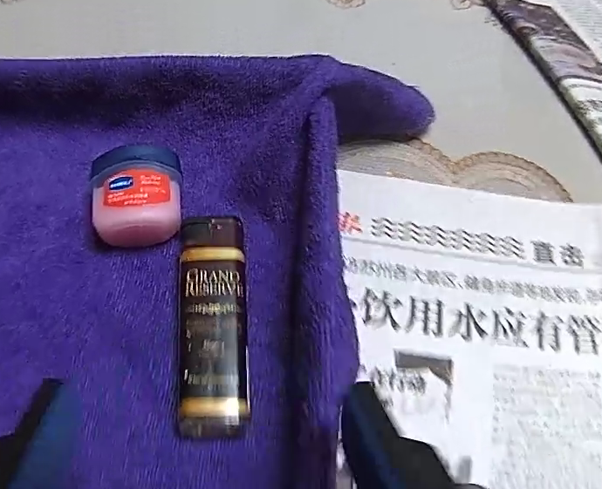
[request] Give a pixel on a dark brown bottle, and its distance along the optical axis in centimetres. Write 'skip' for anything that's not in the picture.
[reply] (215, 327), 17.0 centimetres
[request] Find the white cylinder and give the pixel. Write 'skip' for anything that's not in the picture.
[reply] skip
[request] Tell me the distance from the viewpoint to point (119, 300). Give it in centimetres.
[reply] about 18.1 centimetres
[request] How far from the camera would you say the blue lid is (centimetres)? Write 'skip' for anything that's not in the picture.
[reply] about 19.1 centimetres
